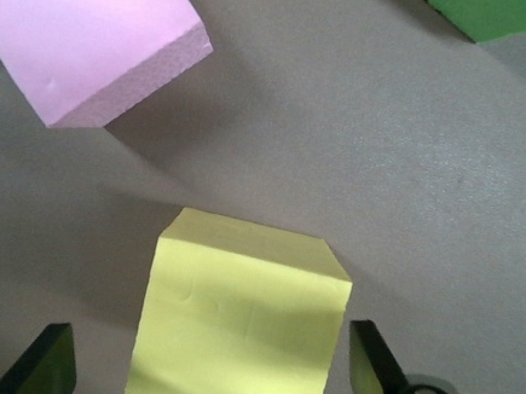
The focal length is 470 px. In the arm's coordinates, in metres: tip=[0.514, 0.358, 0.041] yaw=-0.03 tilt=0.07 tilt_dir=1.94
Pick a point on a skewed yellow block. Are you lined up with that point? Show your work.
Skewed yellow block: at (235, 326)
Spot straight below the gripper: (212, 329)
Error right in the picture ≈ 0.008 m
Error up in the picture ≈ 0.006 m
Picture right, in the arm's axes = (cos(yaw), sin(yaw)) = (cos(-0.03), sin(-0.03)) = (1.000, -0.030)
Picture up, in the arm's axes = (-sin(yaw), cos(yaw)) = (0.030, 1.000)
Move = error right × picture right + error up × picture up = 0.008 × (1.000, -0.030) + 0.006 × (0.030, 1.000) = (0.008, 0.006) m
New position = tip + move = (0.514, 0.358) + (0.008, 0.006) = (0.522, 0.364) m
Distance to move = √(0.008² + 0.006²) = 0.010 m
Lined up (within 0.02 m)? 0.010 < 0.02, so yes
